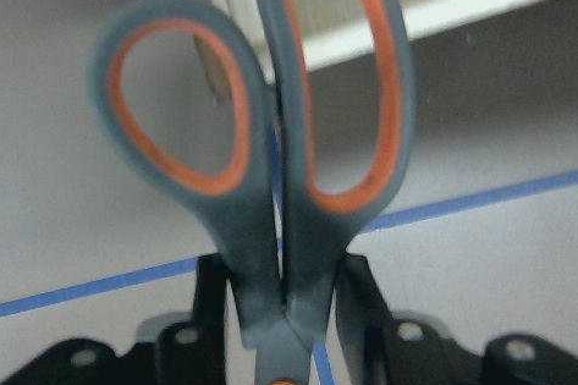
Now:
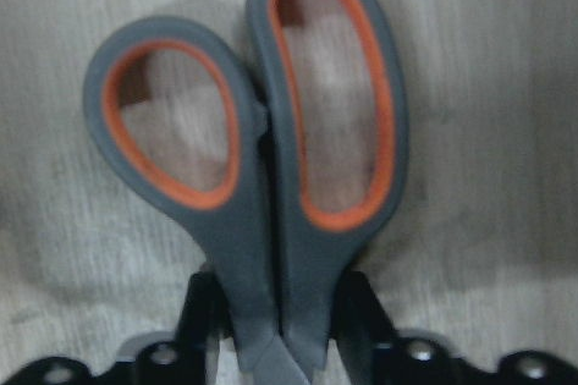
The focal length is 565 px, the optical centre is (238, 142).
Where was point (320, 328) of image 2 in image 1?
moved
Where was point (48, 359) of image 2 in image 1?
on the gripper
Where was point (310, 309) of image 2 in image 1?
moved
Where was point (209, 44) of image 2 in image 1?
moved
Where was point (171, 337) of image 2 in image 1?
on the gripper
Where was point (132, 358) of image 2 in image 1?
on the gripper
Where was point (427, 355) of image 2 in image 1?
on the gripper
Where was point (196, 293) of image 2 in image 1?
on the gripper
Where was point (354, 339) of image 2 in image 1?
on the gripper
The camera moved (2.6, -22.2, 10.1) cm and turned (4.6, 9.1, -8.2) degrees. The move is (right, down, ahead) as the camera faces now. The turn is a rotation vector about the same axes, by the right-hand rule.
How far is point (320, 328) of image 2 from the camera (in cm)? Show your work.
In image 1: it moved, so can't triangulate
Depth ~ 14.1 cm
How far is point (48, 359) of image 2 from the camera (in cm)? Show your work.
In image 1: it moves with the camera, so can't triangulate
Depth ~ 10.1 cm
